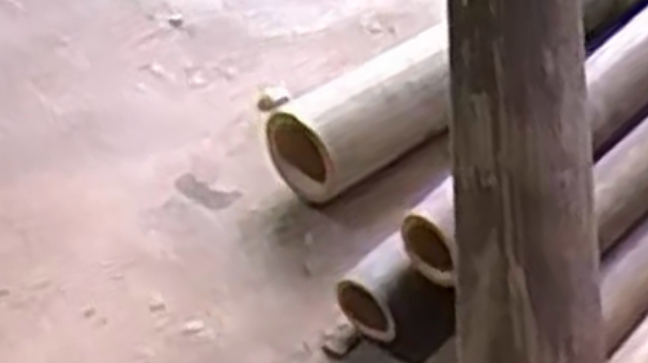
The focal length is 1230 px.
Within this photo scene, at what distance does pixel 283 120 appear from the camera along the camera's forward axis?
88.7 cm

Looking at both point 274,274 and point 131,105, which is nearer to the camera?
point 274,274

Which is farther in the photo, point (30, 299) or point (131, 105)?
point (131, 105)

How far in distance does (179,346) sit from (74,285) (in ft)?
0.322

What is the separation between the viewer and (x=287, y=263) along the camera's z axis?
0.881m

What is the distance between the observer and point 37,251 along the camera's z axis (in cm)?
89.9

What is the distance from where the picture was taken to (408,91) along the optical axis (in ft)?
3.010

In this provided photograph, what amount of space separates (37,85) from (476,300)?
727 millimetres

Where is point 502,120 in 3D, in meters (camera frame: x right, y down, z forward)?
(0.058, -0.020, 0.398)

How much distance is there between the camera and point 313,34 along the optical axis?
3.551 feet

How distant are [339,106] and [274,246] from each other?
111 mm

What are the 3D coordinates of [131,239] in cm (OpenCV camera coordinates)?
(-13.6, 4.1, 90.8)

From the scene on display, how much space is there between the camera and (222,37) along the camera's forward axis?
1.106 metres

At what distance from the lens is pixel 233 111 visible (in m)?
1.016

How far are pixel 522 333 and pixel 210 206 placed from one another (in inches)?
22.06

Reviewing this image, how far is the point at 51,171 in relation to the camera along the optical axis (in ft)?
3.198

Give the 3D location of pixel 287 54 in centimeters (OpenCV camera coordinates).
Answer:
(-3.1, -10.9, 106.4)

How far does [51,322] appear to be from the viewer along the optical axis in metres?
0.857

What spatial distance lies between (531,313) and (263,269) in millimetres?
499

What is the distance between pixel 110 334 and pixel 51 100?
0.271 meters
